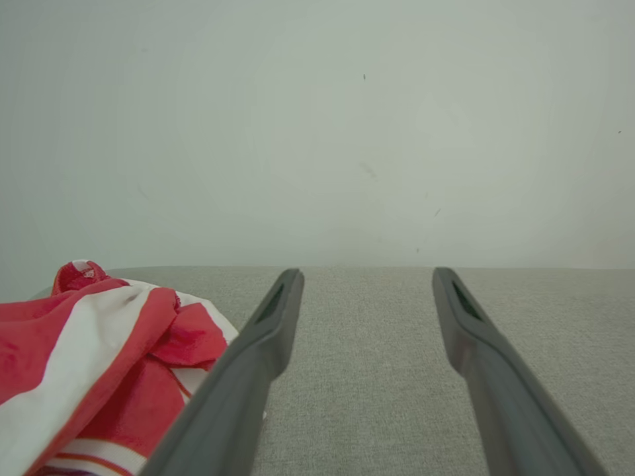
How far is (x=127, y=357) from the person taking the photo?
0.575 feet

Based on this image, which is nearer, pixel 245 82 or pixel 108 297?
pixel 108 297

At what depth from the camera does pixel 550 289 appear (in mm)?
350

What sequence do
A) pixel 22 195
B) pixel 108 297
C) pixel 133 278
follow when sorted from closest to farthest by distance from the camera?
pixel 108 297 < pixel 133 278 < pixel 22 195

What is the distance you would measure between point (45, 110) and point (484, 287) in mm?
709

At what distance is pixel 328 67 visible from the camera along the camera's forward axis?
538mm

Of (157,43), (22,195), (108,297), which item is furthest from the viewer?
(22,195)

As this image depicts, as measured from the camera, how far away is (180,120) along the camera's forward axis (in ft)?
1.85

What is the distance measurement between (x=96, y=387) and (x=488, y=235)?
0.71 m

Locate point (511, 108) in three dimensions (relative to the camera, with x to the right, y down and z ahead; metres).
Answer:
(0.368, -0.247, 0.568)

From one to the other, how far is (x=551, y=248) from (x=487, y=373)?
0.82m

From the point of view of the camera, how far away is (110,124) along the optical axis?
0.56 m

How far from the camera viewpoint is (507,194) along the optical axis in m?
0.64

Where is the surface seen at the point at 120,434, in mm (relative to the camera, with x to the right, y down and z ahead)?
(-94, 94, 165)

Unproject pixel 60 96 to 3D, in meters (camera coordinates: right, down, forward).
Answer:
(-0.406, -0.224, 0.542)

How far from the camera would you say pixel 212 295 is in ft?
1.17

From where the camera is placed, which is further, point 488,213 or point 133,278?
point 488,213

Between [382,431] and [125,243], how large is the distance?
60.6 cm

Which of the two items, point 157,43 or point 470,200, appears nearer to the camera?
point 157,43

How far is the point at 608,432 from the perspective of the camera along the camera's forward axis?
18.7 centimetres

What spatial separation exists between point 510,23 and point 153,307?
67.4 cm

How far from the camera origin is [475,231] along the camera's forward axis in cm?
67.3

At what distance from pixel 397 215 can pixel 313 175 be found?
0.622ft
